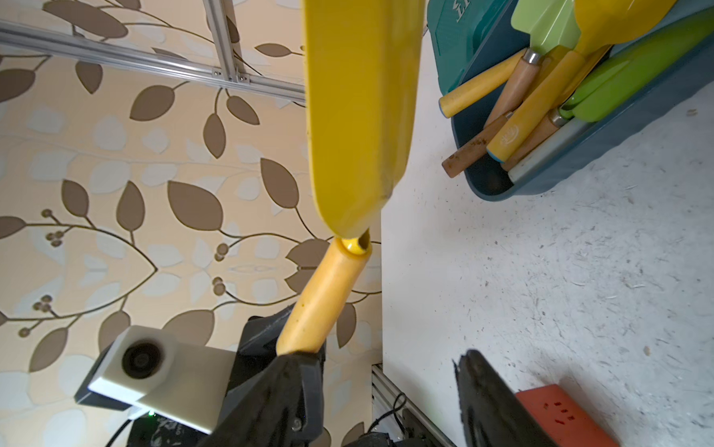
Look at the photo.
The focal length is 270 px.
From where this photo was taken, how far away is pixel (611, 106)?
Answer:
Looks like 7.3 in.
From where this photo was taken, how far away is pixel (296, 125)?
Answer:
Looks like 31.5 in.
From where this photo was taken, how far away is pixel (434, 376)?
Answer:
Looks like 18.3 in.
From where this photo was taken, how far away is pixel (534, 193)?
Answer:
Looks like 10.6 in.
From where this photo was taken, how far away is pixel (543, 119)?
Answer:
Looks like 9.4 in.
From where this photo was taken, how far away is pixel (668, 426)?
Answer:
Looks like 7.2 in.
